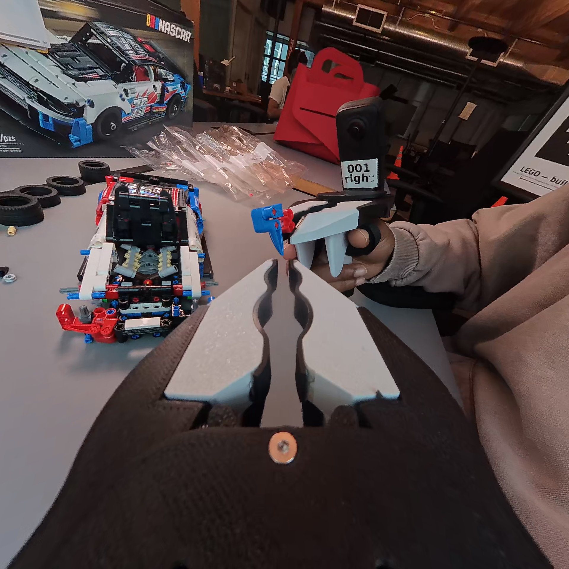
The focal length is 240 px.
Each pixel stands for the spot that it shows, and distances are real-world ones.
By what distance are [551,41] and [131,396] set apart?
7.120m

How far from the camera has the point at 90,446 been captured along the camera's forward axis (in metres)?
0.054

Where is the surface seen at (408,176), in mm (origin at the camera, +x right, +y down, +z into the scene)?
(711, -616, 1365)

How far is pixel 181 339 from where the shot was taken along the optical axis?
0.081 meters

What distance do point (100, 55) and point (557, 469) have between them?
0.755 m

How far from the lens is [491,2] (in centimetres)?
377.7

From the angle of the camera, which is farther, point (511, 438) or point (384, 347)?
point (511, 438)

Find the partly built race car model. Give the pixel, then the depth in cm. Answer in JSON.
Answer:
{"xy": [144, 255], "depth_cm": 24.3}

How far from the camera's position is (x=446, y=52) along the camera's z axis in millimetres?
4460

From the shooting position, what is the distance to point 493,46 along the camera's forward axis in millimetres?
2833

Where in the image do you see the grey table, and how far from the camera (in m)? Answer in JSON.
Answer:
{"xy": [46, 400], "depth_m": 0.156}

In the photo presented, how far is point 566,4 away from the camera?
3.227 metres

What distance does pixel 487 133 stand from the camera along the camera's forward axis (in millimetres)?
4699

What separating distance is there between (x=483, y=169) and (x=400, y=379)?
1360 millimetres

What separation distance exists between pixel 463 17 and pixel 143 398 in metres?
6.967

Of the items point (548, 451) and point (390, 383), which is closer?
point (390, 383)

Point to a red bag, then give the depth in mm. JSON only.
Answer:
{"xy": [323, 101], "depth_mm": 838}

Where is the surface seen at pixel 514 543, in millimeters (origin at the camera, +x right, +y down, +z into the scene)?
(40, 45, 42)

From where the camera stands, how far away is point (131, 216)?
0.219 meters

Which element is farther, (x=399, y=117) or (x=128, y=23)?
(x=399, y=117)
